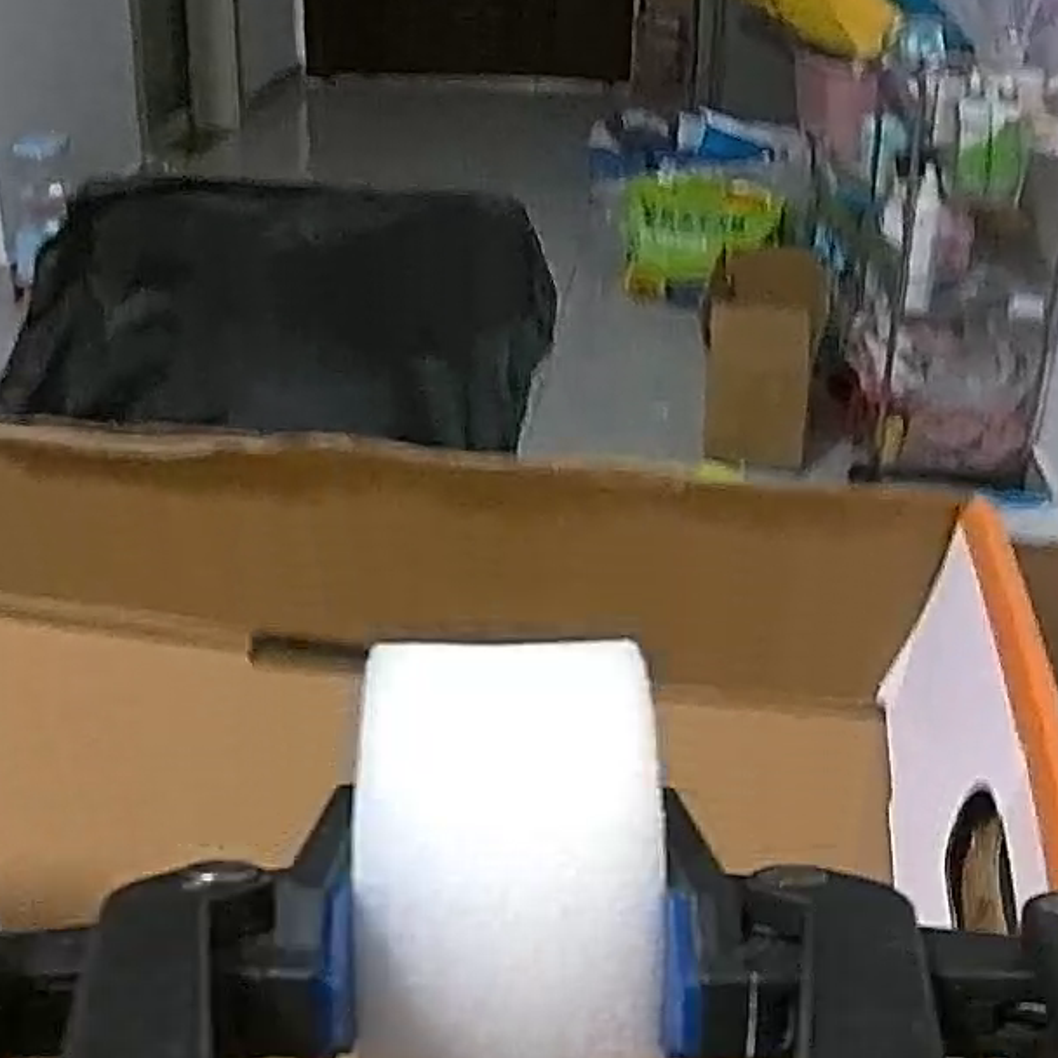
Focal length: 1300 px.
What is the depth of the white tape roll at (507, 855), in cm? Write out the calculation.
Real size ≈ 2.7 cm
Opposite edges: (354, 890), (663, 890)
Apparent size = 663 - 354 = 309 px
Depth = focal length * real size / apparent size = 1300 * 2.7 / 309 = 11.4 cm
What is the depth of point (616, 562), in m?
0.333
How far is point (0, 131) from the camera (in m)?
2.542
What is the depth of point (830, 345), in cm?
211.9
